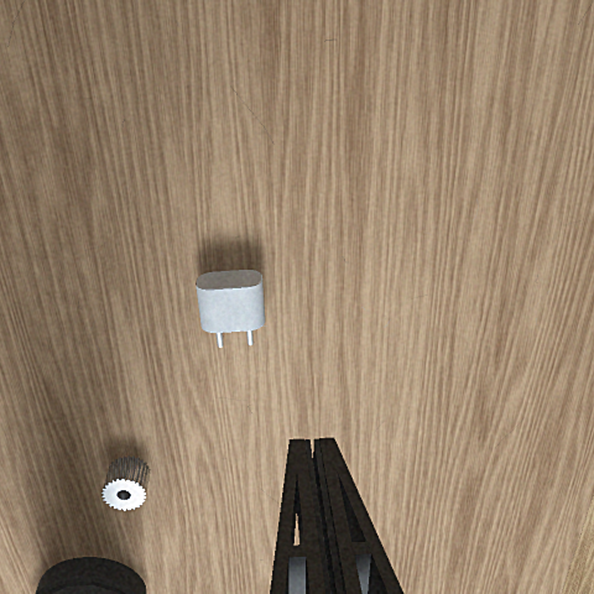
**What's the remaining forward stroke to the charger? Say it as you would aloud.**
one hundred ninety-nine millimetres

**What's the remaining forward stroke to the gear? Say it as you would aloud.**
two hundred two millimetres

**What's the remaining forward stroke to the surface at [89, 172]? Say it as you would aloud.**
two hundred twenty millimetres

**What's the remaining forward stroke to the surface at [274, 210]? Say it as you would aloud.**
two hundred twenty-two millimetres

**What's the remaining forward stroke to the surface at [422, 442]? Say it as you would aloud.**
two hundred twenty-nine millimetres

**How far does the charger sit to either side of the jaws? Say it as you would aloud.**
left twenty-six millimetres

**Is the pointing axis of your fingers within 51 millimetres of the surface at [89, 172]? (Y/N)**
N

